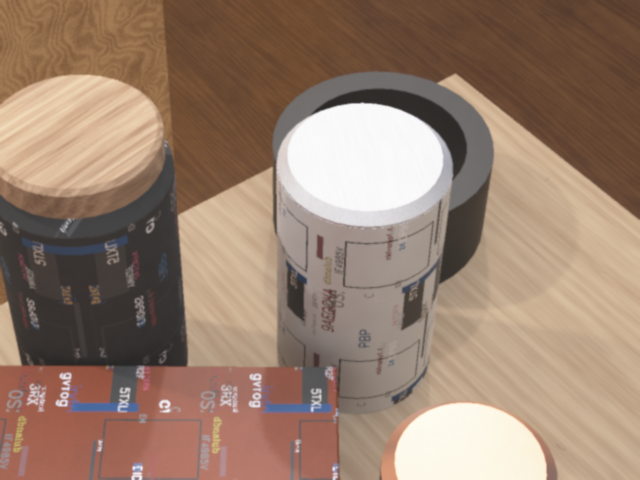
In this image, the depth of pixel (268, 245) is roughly 662 millimetres.
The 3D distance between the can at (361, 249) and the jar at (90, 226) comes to 98 millimetres.
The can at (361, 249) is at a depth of 518 millimetres.
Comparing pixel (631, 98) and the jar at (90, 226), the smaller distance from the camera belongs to the jar at (90, 226).
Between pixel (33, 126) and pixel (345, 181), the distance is 115 millimetres.
